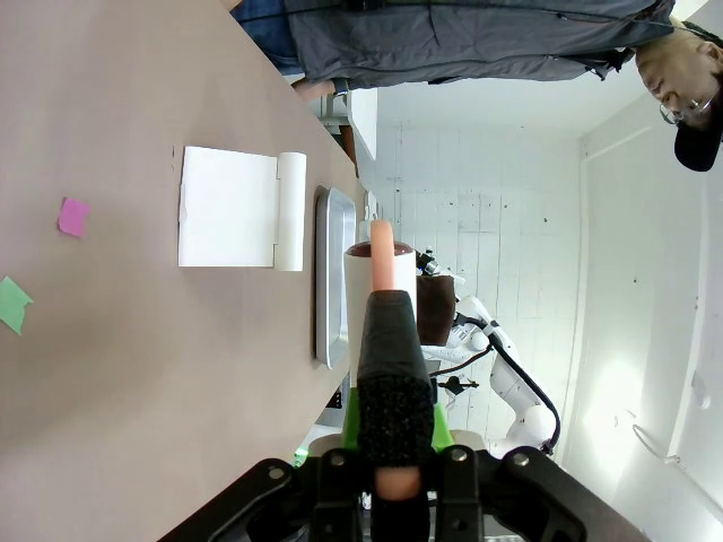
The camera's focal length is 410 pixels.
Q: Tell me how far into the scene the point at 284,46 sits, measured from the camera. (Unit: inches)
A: approx. 24.5 in
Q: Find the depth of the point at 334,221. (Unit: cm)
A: approx. 90.2 cm
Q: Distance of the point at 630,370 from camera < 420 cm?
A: yes
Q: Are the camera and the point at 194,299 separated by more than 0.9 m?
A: no
